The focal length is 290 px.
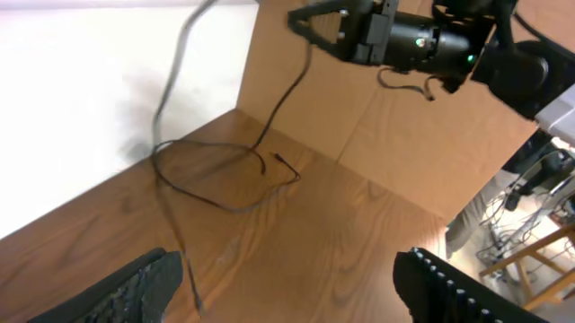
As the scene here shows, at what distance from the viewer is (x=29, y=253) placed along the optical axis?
18.60 inches

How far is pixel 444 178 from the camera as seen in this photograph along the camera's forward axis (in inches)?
34.49

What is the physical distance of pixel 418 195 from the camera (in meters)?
0.935

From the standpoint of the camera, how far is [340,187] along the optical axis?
88.7 centimetres

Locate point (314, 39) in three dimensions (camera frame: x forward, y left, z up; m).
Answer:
(0.307, -0.026, 0.129)

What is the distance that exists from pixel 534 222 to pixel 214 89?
111.04 inches

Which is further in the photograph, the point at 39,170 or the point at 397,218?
the point at 397,218

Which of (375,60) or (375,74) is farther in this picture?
(375,74)

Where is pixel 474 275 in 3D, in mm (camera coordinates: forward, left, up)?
(2058, -1318, -814)

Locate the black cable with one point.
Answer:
(228, 208)

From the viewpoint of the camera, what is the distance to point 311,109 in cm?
94.5

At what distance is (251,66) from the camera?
957mm

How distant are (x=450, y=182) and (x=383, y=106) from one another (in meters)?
0.309

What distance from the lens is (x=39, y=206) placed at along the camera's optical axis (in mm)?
511

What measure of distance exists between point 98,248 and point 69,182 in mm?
143

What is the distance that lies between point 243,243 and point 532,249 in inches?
78.73

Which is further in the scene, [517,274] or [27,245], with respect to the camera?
[517,274]

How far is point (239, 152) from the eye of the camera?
2.842 ft
